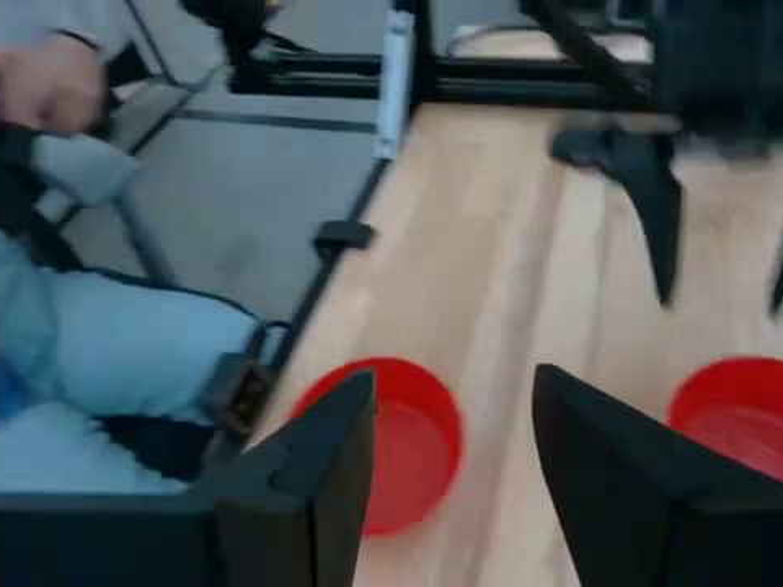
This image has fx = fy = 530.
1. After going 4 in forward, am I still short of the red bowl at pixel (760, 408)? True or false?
true
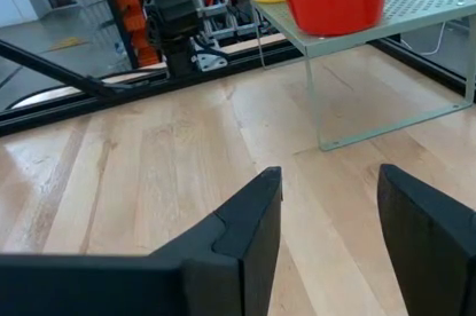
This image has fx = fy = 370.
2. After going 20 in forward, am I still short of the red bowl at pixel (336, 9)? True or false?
false
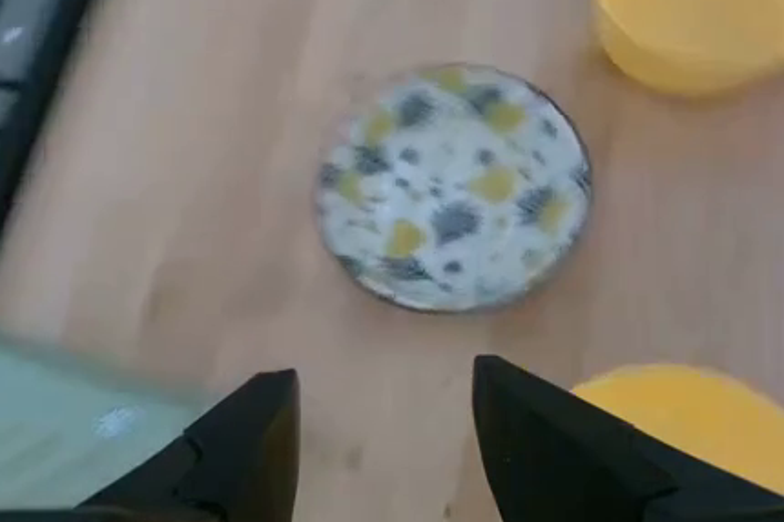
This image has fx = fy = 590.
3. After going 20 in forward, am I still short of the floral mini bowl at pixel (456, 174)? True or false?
false
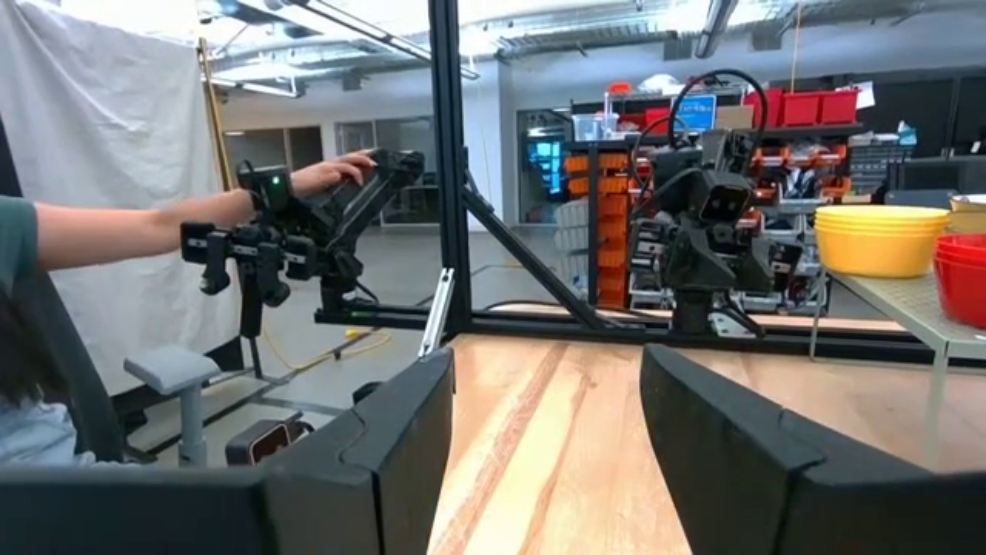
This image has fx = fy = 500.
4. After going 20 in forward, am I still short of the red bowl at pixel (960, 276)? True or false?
false
